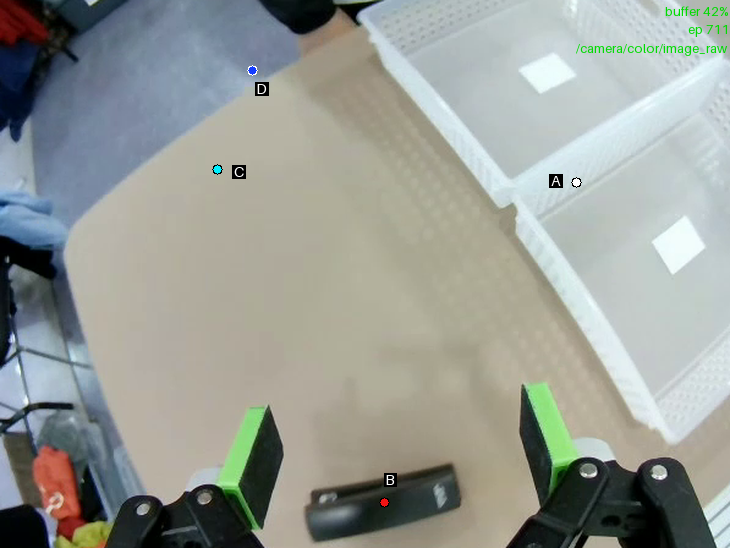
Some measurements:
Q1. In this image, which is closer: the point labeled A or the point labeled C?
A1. The nearer one is the point labeled A.

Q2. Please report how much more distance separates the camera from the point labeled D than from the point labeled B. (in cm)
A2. 134.1cm.

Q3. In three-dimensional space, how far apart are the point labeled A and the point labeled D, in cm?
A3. Straight line: 162.4cm.

